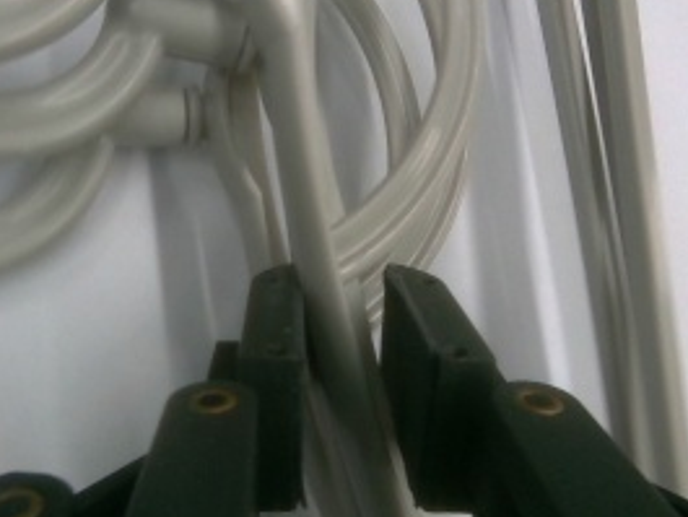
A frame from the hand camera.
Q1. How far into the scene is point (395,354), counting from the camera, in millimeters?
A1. 89 mm

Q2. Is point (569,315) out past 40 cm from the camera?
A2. no

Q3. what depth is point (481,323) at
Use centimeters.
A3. 16 cm

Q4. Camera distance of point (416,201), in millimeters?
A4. 119 mm

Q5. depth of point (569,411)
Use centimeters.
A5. 7 cm

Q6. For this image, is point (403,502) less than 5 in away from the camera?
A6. yes

